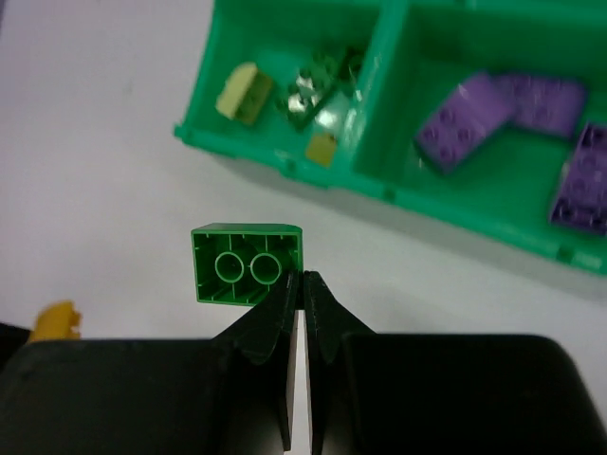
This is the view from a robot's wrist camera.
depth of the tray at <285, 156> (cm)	24
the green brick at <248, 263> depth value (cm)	16
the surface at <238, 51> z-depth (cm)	33
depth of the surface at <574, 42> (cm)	19
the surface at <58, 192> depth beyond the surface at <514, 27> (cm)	26
